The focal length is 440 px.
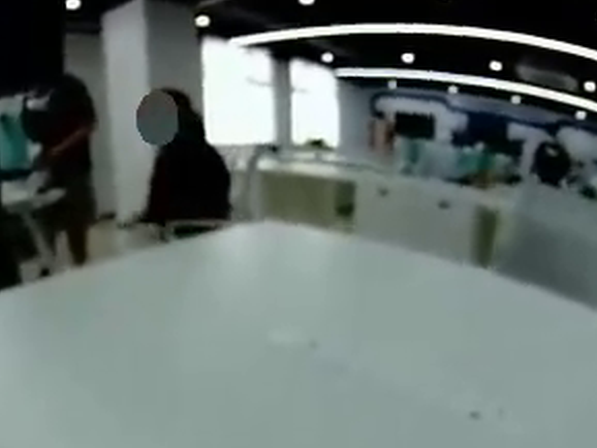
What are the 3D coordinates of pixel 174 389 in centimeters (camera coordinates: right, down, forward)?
(-11.5, 15.5, 37.9)

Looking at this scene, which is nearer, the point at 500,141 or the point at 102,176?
the point at 102,176

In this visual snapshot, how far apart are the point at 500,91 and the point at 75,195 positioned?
509.8 centimetres

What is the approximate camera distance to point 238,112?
5.167 metres

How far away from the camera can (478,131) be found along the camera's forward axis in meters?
4.829

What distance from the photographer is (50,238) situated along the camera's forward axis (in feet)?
6.872

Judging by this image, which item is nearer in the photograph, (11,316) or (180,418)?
(180,418)

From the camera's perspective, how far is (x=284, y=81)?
5.706 meters

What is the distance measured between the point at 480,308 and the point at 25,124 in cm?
160.5

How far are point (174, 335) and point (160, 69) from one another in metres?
3.655

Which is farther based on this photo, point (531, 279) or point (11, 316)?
point (531, 279)

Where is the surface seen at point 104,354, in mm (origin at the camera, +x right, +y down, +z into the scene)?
(-212, 140, 432)

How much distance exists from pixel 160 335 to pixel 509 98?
5.769 meters

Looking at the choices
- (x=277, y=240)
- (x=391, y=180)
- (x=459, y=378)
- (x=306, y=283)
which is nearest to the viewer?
(x=459, y=378)

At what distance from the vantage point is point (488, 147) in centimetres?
474.0

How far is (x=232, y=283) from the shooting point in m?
0.678

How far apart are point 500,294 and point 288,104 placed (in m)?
5.322

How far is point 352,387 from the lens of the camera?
1.357ft

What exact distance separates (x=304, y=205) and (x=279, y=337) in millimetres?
3172

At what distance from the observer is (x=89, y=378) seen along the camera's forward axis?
0.381 meters

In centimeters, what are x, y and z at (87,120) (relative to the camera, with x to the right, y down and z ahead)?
(-115.3, -65.9, 230.4)

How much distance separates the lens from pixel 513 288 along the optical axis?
80.5cm

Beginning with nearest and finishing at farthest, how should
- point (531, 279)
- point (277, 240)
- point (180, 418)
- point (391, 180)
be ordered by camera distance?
point (180, 418)
point (277, 240)
point (531, 279)
point (391, 180)
